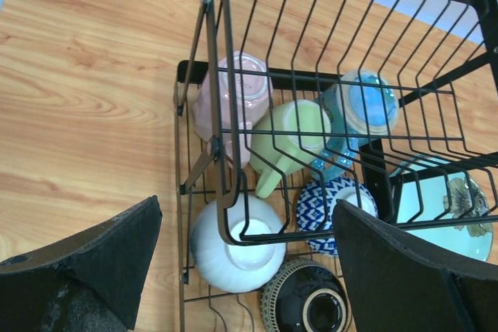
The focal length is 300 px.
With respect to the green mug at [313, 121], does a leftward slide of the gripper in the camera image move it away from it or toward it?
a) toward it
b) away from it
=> b
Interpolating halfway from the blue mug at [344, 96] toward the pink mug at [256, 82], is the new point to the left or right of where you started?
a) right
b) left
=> b
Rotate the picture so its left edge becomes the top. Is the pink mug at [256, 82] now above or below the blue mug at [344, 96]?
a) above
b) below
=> a
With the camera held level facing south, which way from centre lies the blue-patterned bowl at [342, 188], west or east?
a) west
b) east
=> a
